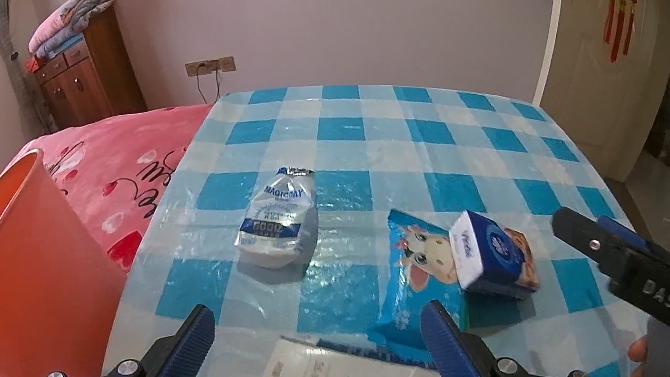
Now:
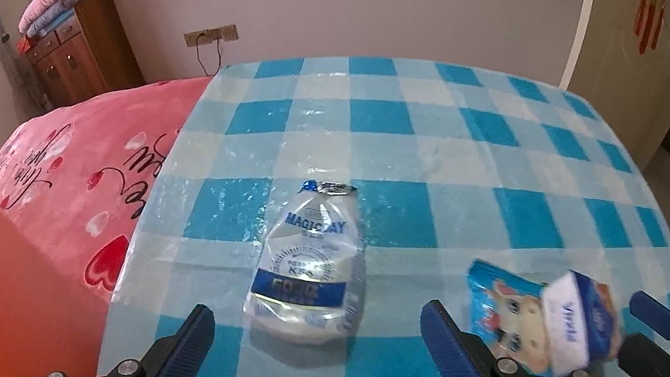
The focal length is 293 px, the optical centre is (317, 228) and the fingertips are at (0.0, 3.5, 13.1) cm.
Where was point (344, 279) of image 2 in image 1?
[299, 221]
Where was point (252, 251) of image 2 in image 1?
[241, 214]
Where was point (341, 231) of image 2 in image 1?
[300, 195]
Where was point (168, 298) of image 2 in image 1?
[180, 247]
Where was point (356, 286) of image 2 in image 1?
[307, 226]
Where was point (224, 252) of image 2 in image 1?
[222, 216]
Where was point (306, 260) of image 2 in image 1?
[275, 211]
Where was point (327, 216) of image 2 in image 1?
[291, 188]
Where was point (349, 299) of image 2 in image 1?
[303, 233]
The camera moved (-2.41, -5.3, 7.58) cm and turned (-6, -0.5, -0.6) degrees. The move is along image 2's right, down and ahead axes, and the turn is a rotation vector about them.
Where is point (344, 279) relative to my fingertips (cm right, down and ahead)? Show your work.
In image 1: (299, 221)
Lens distortion: small
Corrected for the turn = (299, 221) rotated by (6, 0.5, 0.6) degrees = (302, 190)
Parallax in y = 190 − 279 = -89 px
Pixels from centre = 190 − 228 = -38 px
Depth = (focal length × move down − pixels from centre × move ahead) / parallax = (293 × (-5.3) − (-38) × 7.58) / (-89) = (-1552.9 − (-288.04)) / (-89) = -1264.86 / (-89) = 14.2 cm
Right of the camera = (x − centre x) × depth / focal length = (344 − 317) × 14.2 / 293 = 1.3 cm
Down from the camera = (y − centre y) × depth / focal length = (279 − 228) × 14.2 / 293 = 2.5 cm
Offset = (right, down, depth) − fingertips = (1.3, 2.5, 14.2) − (0.0, 3.5, 13.1) = (1.3, -1.0, 1.1) cm
Between the fingers? maybe
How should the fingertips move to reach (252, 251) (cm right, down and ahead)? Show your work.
In image 1: (241, 214)
Lens distortion: small
Corrected for the turn = (241, 214) rotated by (6, 0.5, 0.6) degrees = (243, 182)
Parallax in y = 182 − 251 = -69 px
Pixels from centre = 182 − 228 = -46 px
Depth = (focal length × move down − pixels from centre × move ahead) / parallax = (293 × (-5.3) − (-46) × 7.58) / (-69) = (-1552.9 − (-348.68)) / (-69) = -1204.22 / (-69) = 17.5 cm
Right of the camera = (x − centre x) × depth / focal length = (252 − 317) × 17.5 / 293 = -3.9 cm
Down from the camera = (y − centre y) × depth / focal length = (251 − 228) × 17.5 / 293 = 1.4 cm
Offset = (right, down, depth) − fingertips = (-3.9, 1.4, 17.5) − (0.0, 3.5, 13.1) = (-3.9, -2.1, 4.4) cm
Between the fingers? no
